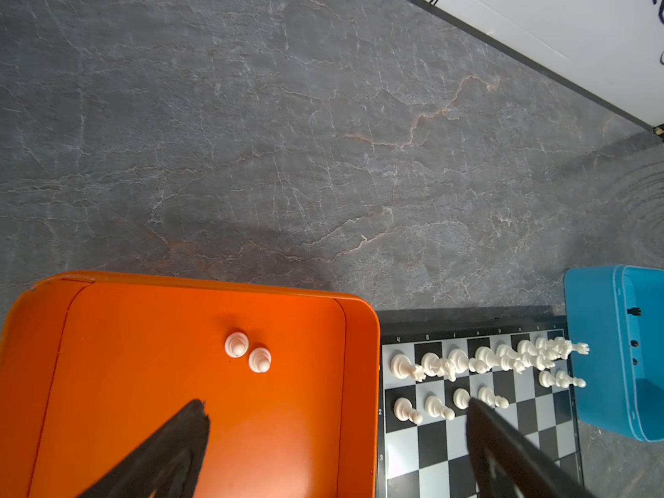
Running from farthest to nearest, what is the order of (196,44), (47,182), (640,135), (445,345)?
(640,135) → (445,345) → (196,44) → (47,182)

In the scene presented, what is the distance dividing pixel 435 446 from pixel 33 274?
1.009 feet

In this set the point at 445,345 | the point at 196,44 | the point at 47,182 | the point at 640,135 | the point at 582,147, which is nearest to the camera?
the point at 47,182

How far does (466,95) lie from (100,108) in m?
0.360

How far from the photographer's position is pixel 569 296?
0.354m

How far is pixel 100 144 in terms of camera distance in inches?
7.39

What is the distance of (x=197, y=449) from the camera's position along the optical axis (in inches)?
3.45

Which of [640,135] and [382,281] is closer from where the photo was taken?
[382,281]

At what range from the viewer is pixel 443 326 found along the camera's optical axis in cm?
26.2

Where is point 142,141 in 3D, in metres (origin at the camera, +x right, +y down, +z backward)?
(-0.131, -0.070, -0.197)

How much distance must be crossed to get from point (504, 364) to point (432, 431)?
8.4cm

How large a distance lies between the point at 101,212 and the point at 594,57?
667 millimetres

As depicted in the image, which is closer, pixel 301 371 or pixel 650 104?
pixel 301 371

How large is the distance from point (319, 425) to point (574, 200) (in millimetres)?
453

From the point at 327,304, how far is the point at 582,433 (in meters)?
0.380

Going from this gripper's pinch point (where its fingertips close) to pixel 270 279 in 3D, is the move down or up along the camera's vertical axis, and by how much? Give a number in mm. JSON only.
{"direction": "up", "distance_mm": 30}

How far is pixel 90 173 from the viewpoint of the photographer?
18.3cm

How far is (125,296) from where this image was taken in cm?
17.8

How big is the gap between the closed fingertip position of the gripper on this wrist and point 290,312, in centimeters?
12.7

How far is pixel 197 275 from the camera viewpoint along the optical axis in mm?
199

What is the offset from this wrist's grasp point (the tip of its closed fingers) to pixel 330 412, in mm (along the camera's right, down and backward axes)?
(-2, 68, -124)

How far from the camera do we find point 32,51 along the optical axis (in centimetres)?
18.1

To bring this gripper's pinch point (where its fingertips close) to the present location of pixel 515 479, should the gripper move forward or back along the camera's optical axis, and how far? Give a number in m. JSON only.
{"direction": "back", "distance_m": 0.026}

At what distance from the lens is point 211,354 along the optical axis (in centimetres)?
19.2

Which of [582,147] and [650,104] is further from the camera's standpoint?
[650,104]

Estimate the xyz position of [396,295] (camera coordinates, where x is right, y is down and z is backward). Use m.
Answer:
(0.061, 0.041, -0.260)

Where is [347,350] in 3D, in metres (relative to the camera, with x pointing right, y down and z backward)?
(0.013, 0.076, -0.223)
